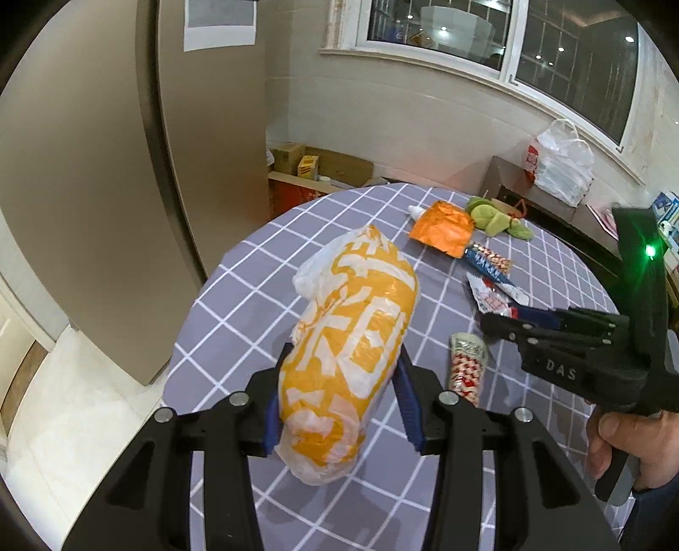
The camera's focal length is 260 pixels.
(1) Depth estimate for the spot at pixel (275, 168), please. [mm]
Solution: Close to 1161 millimeters.
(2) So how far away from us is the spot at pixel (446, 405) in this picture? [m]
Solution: 0.07 meters or so.
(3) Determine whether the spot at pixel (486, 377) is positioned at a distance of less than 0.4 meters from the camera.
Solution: Yes.
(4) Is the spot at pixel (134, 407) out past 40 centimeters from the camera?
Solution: Yes.
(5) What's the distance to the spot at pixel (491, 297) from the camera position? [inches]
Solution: Estimated at 9 inches.
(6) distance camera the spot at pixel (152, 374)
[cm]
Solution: Depth: 73 centimeters.
